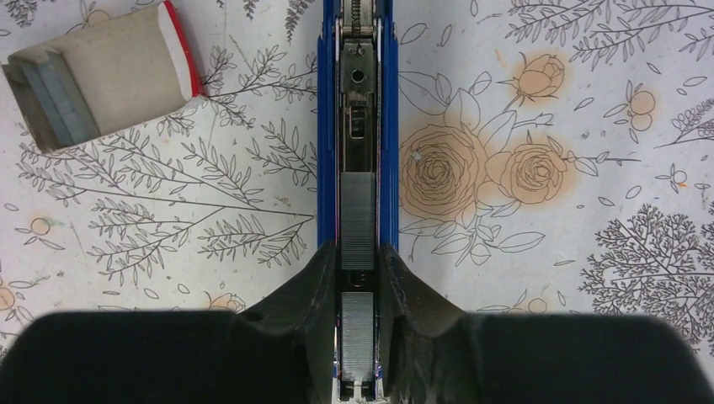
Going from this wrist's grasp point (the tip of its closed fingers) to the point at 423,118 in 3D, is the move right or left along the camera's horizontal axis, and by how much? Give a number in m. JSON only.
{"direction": "right", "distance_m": 0.027}

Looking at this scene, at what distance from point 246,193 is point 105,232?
0.221 ft

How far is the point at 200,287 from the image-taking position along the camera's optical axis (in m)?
0.166

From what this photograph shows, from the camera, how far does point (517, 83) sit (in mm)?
150

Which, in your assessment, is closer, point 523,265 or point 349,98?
point 349,98

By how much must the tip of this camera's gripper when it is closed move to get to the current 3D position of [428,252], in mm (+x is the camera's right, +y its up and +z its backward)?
(31, -2, -13)

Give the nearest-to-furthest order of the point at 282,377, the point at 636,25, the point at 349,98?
the point at 282,377 → the point at 349,98 → the point at 636,25

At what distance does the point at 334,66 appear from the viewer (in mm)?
119

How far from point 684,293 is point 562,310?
55mm

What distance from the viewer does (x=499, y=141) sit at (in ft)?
0.504

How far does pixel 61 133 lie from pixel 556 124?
0.664 feet

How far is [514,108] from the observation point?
0.151 m

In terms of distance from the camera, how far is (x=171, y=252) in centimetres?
16.3

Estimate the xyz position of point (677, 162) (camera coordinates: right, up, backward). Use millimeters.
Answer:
(136, 19, -154)

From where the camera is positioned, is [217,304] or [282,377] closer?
[282,377]

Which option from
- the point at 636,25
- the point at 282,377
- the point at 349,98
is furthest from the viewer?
the point at 636,25

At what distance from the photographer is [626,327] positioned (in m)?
0.033

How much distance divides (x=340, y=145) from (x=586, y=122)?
10.7cm

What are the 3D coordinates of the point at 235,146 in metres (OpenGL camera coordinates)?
(-0.054, 0.025, -0.155)

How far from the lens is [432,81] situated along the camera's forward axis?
150mm

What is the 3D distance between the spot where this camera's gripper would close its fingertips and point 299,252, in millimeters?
30

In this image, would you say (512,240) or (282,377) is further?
(512,240)

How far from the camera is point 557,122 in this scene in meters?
0.152

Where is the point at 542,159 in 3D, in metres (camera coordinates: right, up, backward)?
(0.078, 0.020, -0.155)

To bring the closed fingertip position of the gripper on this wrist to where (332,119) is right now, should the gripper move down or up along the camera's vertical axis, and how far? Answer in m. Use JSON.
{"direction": "up", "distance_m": 0.048}

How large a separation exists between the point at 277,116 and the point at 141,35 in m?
0.064
